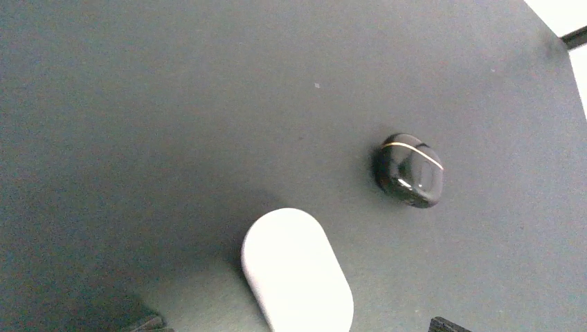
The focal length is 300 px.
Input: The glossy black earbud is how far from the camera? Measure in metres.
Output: 0.184 m
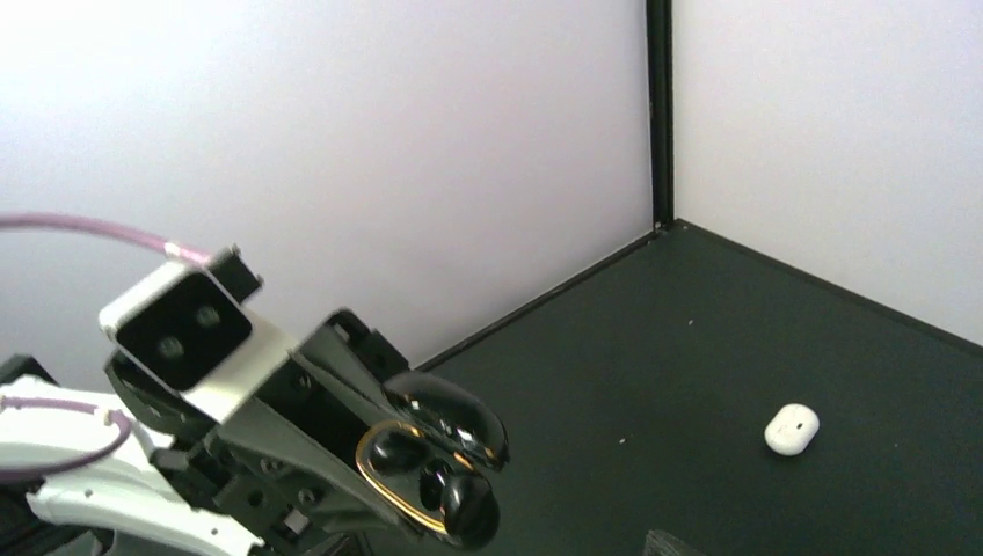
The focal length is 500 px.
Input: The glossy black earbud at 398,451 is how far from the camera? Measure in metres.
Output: 0.170 m
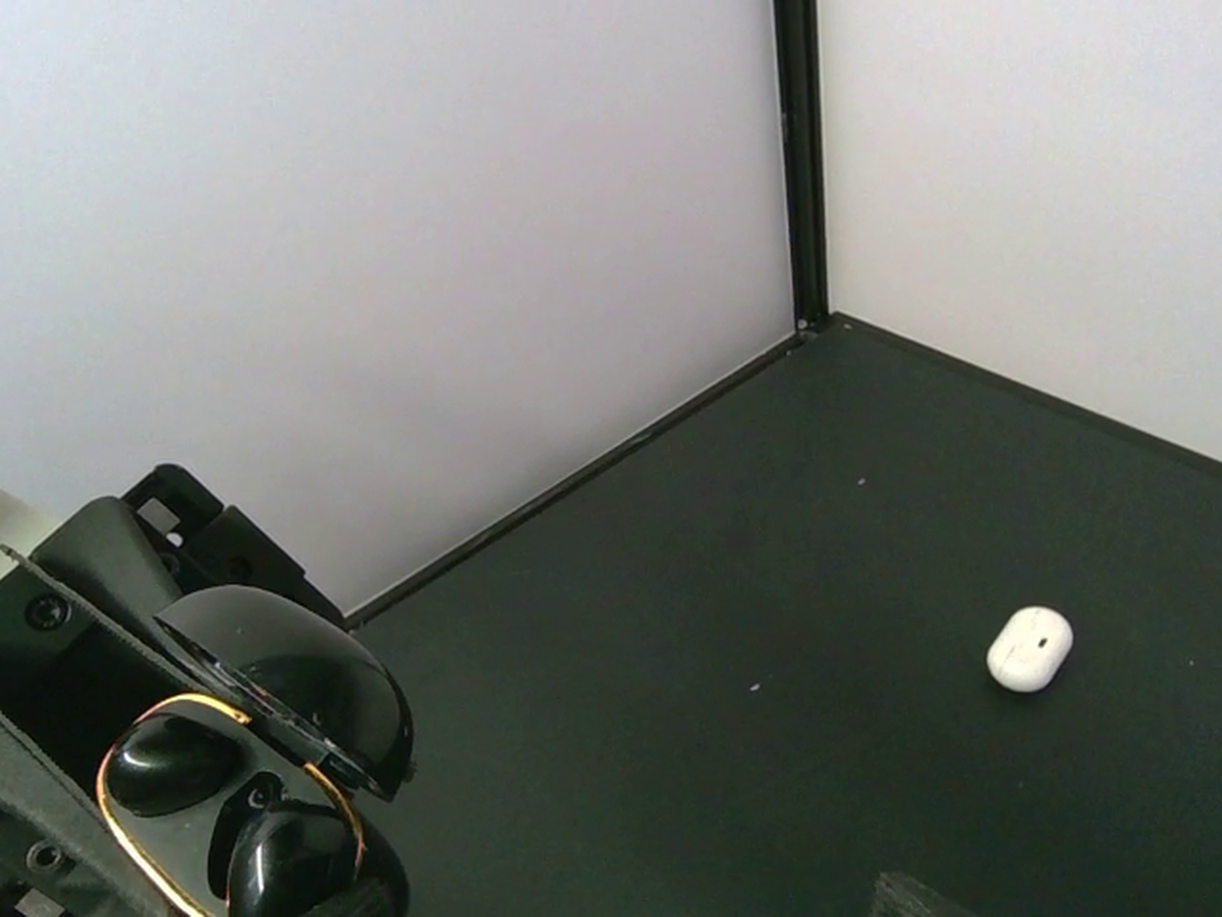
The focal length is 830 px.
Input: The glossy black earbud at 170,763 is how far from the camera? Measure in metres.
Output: 0.119 m
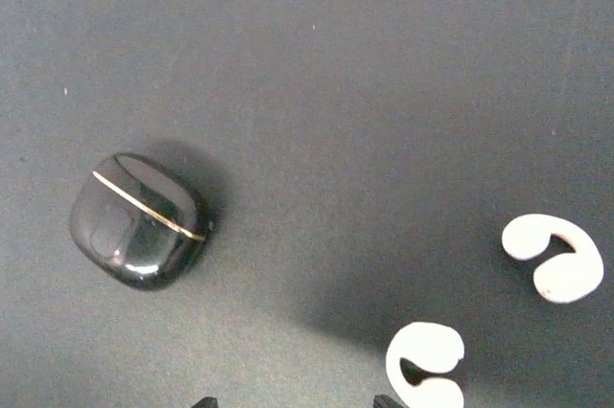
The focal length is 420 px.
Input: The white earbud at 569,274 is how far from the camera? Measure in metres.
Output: 0.121 m
